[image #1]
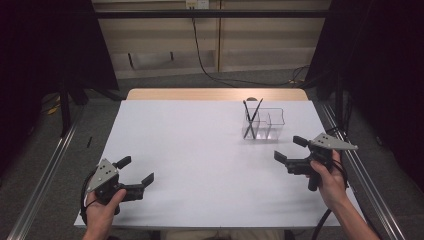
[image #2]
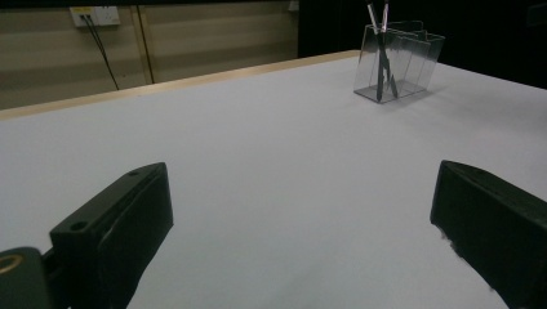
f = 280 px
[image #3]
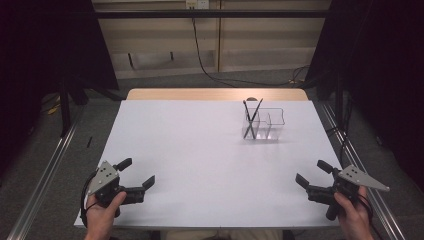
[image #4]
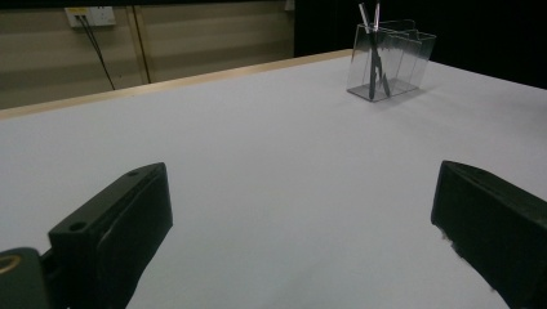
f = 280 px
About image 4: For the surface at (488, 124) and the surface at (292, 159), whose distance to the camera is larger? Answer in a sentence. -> Depth comparison of the surface at (488, 124) and the surface at (292, 159): the farther is the surface at (488, 124).
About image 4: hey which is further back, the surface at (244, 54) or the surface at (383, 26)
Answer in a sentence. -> Comparing the surface at (383, 26) and the surface at (244, 54), the more distant object is the surface at (244, 54).
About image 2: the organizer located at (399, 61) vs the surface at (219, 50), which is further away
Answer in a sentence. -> Of the organizer located at (399, 61) and the surface at (219, 50), the one with the larger depth is the surface at (219, 50).
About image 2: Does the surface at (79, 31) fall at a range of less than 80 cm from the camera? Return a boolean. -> False
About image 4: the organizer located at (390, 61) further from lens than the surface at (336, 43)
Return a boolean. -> False
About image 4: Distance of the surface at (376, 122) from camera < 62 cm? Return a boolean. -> True
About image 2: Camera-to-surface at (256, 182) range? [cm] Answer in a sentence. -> The depth at the surface at (256, 182) is 26 cm.
